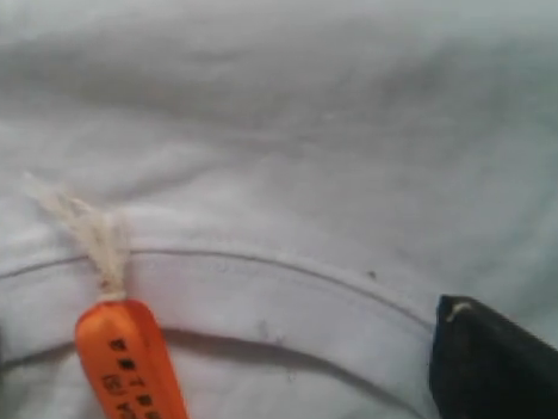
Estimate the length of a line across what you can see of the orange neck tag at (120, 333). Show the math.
Real size: about 1.7 cm
Edge pixels: (77, 349), (155, 321)
Size in the image = sqrt((155 - 77)^2 + (349 - 321)^2) = 83 px
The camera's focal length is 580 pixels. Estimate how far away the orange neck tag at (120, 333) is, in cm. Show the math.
Distance from the camera = focal length * real size / size in the image = 580 * 1.7 / 83 = 11.9 cm
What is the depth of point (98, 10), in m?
0.120
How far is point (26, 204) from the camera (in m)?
0.126
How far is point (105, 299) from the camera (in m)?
0.116
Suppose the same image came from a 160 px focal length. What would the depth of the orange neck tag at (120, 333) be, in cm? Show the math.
Distance from the camera = focal length * real size / size in the image = 160 * 1.7 / 83 = 3.3 cm
